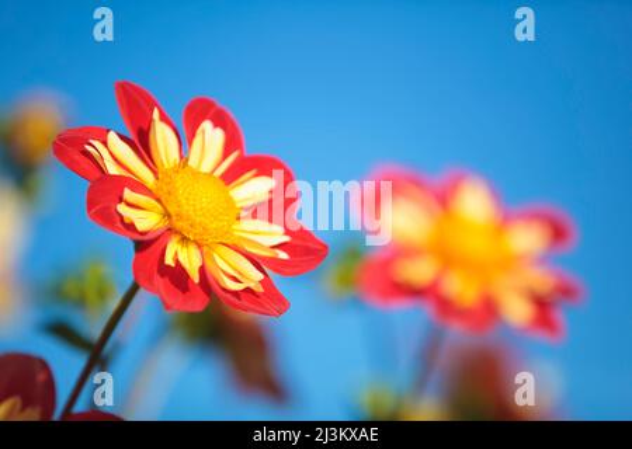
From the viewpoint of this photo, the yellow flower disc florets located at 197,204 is 14.0 inches away.
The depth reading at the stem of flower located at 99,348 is 12.9 inches.
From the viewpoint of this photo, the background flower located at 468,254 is 15.9 inches away.
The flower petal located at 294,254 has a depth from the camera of 14.8 inches.
